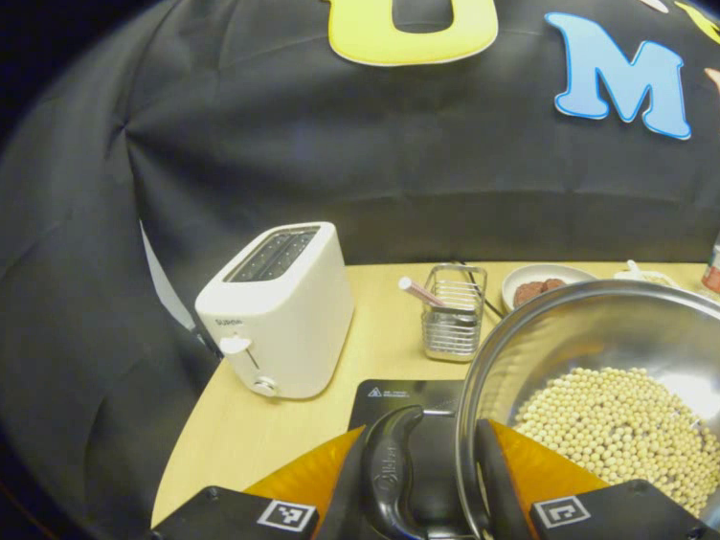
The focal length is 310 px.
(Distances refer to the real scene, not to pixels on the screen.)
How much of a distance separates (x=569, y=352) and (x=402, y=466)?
0.564 feet

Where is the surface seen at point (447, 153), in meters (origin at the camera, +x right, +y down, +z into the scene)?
(0.155, -0.255, 0.527)

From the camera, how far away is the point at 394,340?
18.63 inches

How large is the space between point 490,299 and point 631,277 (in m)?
0.350

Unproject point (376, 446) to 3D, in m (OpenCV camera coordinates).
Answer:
(0.004, 0.082, 0.107)

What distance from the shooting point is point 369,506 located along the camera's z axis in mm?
78

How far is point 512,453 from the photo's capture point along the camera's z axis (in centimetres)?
8.7

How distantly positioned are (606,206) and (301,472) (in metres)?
0.728

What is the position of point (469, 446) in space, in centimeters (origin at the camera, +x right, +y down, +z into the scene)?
(4.3, 8.5, 10.2)

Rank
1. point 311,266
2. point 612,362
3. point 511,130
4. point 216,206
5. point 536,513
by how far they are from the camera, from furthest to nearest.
point 216,206
point 511,130
point 311,266
point 612,362
point 536,513

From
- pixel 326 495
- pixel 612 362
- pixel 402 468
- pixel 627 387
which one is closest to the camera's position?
pixel 326 495

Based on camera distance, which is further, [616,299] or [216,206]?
[216,206]

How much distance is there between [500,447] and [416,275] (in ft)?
1.806

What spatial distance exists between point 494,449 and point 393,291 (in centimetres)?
50.5

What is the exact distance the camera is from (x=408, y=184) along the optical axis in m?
0.575

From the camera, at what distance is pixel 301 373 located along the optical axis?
1.148 ft

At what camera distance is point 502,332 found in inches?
6.32

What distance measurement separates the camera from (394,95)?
18.88 inches

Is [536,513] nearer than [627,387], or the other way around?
[536,513]

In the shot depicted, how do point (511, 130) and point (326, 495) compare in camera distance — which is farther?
point (511, 130)

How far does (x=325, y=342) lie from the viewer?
1.281 ft

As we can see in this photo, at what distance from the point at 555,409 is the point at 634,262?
619 millimetres

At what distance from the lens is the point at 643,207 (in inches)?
18.00
